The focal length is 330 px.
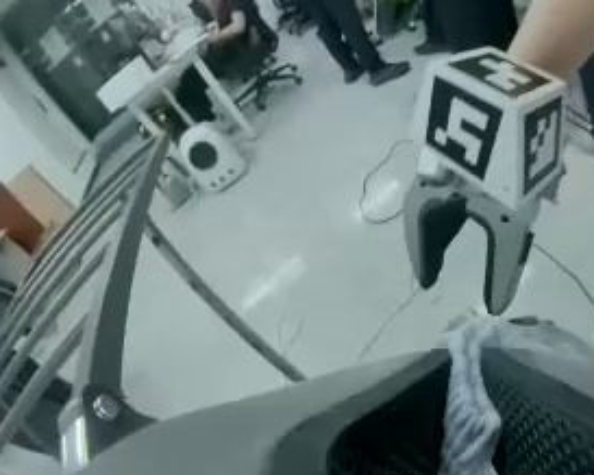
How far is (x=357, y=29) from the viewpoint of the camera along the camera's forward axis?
190.6cm

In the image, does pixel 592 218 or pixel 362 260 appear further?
pixel 362 260

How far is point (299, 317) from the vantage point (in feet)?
4.35

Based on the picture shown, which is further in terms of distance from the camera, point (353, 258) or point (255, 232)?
point (255, 232)

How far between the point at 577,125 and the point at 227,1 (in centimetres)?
256.8

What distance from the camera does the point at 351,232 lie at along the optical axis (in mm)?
1395

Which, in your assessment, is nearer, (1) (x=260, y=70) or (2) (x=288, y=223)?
(2) (x=288, y=223)

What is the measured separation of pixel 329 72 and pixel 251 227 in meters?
1.52

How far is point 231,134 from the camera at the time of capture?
2.86 meters

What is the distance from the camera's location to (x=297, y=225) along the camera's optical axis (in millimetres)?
1636

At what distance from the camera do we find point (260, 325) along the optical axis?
1432 millimetres

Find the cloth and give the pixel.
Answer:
(462, 436)

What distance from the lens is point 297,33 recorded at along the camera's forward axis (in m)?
4.02

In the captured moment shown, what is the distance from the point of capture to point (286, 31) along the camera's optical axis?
14.493ft

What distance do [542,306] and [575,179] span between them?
50.5cm

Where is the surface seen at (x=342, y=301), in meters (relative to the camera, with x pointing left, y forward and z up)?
(-0.157, 1.230, -0.235)

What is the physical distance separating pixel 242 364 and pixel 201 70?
5.738ft

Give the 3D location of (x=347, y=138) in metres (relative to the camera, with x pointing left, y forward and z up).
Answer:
(-0.256, 1.829, 0.555)
